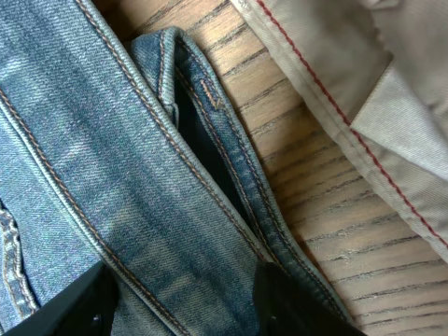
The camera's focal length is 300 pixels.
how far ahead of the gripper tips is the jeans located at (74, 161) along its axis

1.0 cm

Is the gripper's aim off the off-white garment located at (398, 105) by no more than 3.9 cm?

No

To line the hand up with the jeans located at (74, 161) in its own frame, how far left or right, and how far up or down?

3.3 cm left, 3.5 cm up

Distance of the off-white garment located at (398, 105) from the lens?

7.6 cm

